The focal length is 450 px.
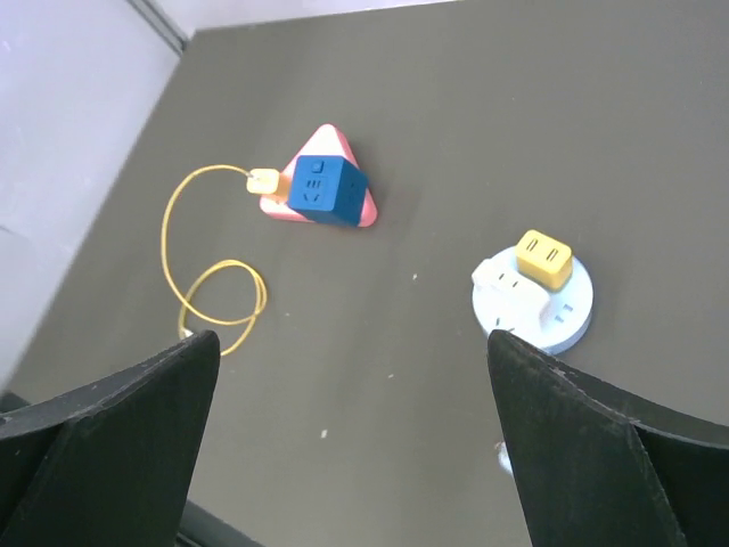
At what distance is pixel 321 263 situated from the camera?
1.736ft

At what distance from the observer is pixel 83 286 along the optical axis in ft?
2.266

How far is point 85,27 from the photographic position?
29.06 inches

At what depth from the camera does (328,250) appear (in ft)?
1.747

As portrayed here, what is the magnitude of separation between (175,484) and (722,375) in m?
0.398

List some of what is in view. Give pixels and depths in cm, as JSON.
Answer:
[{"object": "yellow adapter", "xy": [545, 258], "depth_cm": 35.2}, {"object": "round socket", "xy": [547, 318], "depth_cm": 36.6}, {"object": "white plug", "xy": [507, 283], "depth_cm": 34.3}]

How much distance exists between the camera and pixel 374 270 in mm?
498

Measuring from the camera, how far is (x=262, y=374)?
0.504 meters

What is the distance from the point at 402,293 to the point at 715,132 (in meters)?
0.330

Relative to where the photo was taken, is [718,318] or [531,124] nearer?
[718,318]

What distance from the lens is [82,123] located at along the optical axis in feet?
2.502

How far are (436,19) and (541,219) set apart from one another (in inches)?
13.62

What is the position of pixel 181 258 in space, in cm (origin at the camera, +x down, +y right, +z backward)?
(-2.7, -25.7, -62.6)

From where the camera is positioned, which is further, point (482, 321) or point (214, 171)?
point (214, 171)

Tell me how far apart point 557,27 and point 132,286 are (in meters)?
0.657

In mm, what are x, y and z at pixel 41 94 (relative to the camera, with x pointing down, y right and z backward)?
(-292, -515, -704)

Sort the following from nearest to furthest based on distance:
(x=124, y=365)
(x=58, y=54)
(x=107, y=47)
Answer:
(x=124, y=365), (x=58, y=54), (x=107, y=47)

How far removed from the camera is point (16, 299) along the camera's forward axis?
72.8 cm
